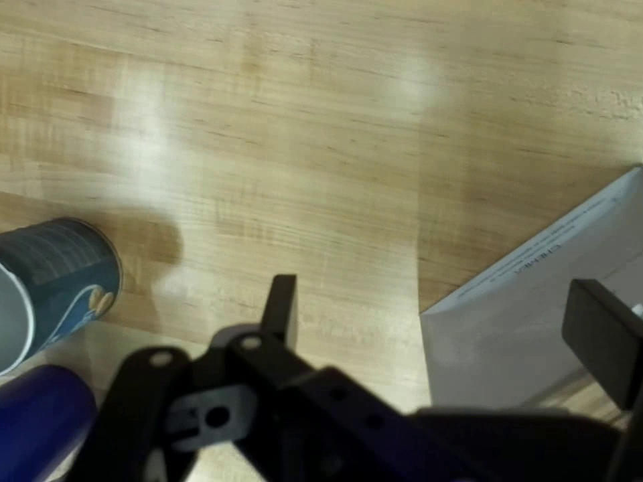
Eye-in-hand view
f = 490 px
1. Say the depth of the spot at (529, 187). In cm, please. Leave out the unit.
29.1
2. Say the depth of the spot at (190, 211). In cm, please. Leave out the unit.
33.1
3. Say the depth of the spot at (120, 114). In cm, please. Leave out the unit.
32.6
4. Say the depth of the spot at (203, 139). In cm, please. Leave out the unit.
32.0
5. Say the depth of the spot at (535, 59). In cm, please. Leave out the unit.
27.8
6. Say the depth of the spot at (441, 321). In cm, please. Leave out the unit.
29.3
